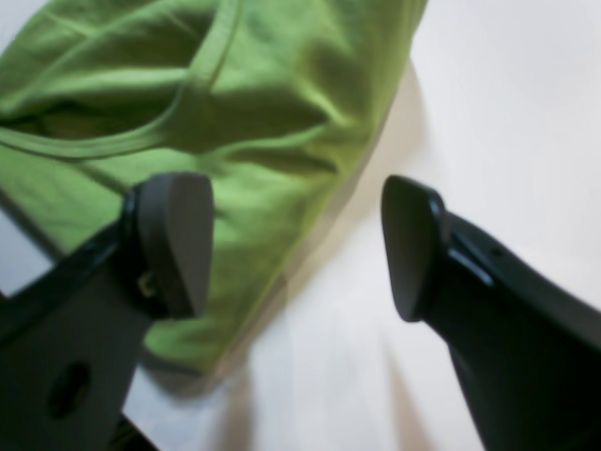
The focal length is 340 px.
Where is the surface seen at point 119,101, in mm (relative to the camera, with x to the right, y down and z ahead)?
(-100, -68, 187)

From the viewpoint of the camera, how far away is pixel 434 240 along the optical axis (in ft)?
0.237

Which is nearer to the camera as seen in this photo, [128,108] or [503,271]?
[503,271]

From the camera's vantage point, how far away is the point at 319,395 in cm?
14.8

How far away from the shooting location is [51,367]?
58 mm

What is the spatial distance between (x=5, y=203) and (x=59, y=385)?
0.175 m

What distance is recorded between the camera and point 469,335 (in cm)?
7.0

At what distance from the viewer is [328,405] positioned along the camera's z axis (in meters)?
0.147

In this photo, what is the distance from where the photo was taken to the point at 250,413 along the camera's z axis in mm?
147

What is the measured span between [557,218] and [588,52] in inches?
4.20

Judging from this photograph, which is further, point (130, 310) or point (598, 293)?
point (598, 293)

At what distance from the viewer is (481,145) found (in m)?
0.181

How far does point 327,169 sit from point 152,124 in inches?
3.72

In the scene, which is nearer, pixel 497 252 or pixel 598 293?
pixel 497 252

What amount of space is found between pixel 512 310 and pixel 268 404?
0.120 m

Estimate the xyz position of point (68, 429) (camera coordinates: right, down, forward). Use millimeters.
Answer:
(-42, 37, 61)

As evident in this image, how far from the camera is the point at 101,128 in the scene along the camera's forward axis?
189 millimetres

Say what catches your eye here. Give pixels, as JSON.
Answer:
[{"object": "shirt", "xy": [246, 126]}]
